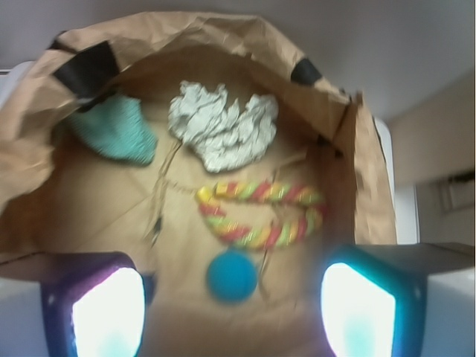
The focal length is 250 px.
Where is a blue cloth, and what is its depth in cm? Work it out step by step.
Location: (113, 128)
Opposite edges: (99, 103), (125, 160)
Size in the image = √((125 - 99)² + (160 - 103)²) = 63 px
True size ≈ 5.1 cm
Depth = focal length × true size / size in the image = 250 × 5.1 / 63 = 20.2 cm
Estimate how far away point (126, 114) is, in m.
0.19
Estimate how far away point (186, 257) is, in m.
0.21
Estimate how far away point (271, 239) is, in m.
0.21
